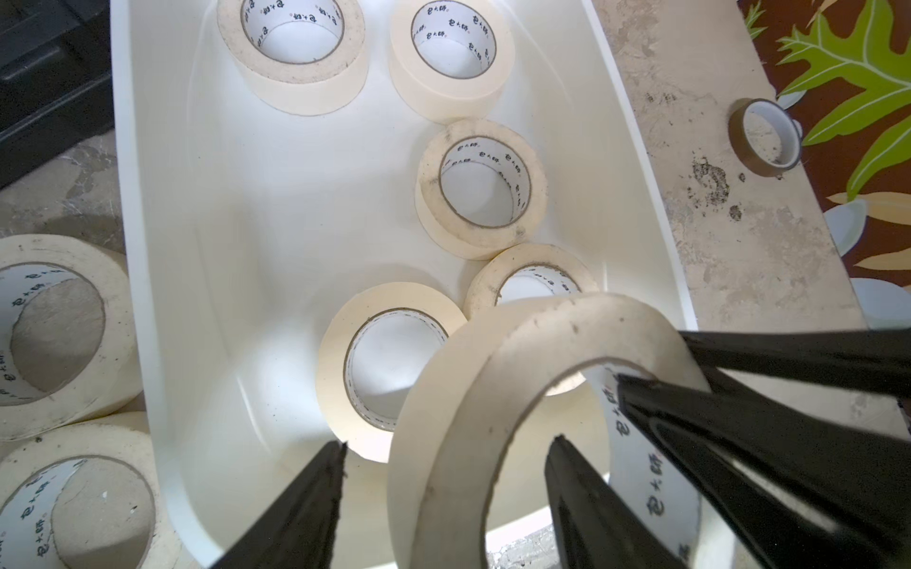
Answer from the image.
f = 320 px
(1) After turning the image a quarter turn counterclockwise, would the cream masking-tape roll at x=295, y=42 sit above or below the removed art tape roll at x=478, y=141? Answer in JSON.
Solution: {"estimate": "below"}
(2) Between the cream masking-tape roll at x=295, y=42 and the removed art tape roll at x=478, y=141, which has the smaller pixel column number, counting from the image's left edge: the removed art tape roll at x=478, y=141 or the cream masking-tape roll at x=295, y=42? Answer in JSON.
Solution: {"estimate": "the cream masking-tape roll"}
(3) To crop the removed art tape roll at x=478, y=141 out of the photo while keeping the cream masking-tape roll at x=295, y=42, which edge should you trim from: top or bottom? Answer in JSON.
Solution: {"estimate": "bottom"}
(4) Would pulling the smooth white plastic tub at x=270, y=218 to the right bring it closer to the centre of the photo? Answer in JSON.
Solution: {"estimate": "yes"}
